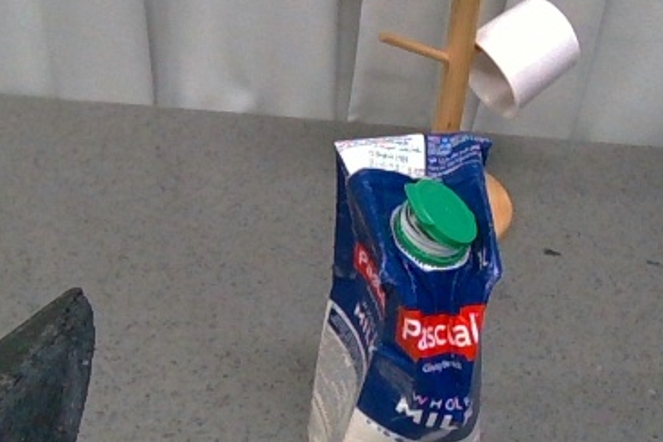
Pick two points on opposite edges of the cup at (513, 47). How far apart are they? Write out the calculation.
Actual size: about 6.4 cm
Edges: (491, 20), (546, 86)
Size in pixels = sqrt((546 - 491)^2 + (86 - 20)^2) = 86 px
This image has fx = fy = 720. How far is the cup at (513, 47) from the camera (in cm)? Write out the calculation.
Depth = focal length * actual size / size in pixels = 720 * 6.4 / 86 = 53.6 cm
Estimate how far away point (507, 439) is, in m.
0.421
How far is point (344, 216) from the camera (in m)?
0.309
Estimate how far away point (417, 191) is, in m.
0.272
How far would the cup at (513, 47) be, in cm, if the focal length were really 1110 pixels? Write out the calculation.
Depth = focal length * actual size / size in pixels = 1110 * 6.4 / 86 = 82.6 cm
